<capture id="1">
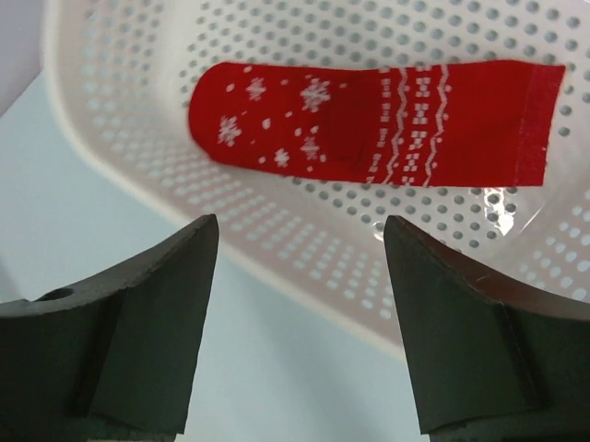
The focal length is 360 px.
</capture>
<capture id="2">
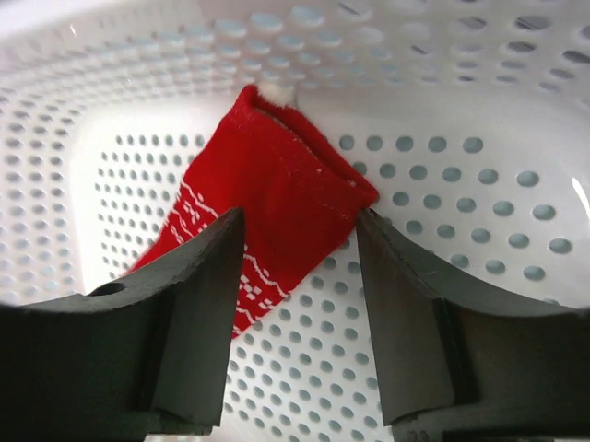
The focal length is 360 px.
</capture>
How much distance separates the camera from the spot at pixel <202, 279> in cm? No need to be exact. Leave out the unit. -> 9
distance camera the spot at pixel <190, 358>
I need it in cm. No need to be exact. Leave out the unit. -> 9
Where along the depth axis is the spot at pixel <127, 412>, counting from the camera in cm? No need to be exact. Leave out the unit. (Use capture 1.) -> 8
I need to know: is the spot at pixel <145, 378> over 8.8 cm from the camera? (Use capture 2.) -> No.
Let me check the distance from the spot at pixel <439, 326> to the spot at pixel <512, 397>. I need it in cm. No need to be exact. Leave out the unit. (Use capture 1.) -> 3
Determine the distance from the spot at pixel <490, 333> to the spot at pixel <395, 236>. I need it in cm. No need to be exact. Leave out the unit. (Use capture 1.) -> 6
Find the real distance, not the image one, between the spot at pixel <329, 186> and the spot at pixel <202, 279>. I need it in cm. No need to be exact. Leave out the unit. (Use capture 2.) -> 8
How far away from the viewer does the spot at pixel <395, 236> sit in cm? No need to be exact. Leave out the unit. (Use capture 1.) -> 12
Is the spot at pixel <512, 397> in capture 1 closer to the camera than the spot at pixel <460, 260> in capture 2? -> Yes.
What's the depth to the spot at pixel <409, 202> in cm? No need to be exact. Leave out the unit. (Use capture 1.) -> 24
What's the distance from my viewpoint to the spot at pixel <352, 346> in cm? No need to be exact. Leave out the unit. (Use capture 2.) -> 17
